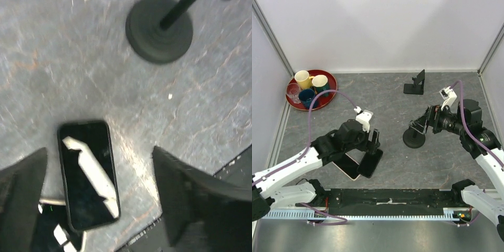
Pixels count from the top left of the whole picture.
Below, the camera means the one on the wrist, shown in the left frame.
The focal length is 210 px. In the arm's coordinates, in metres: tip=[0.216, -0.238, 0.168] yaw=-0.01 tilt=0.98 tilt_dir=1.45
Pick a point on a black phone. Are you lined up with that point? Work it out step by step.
Black phone: at (87, 176)
Spot straight below the gripper: (83, 149)
Gap right in the picture ~ 0.006 m
Gap up in the picture ~ -0.038 m
Picture right, in the arm's axes = (cos(yaw), sin(yaw)) = (cos(-0.01), sin(-0.01)) = (1.000, -0.010)
Picture up, in the arm's axes = (-sin(yaw), cos(yaw)) = (0.010, 1.000)
Move = gap right * picture right + gap up * picture up = 0.006 * (1.000, -0.010) + (-0.038) * (0.010, 1.000) = (0.006, -0.038) m
New position = tip + move = (0.216, -0.238) + (0.006, -0.038) = (0.222, -0.276) m
Length of the move = sqrt(0.006**2 + (-0.038)**2) = 0.038 m
Lined up (within 0.02 m)? 0.038 >= 0.02, so no
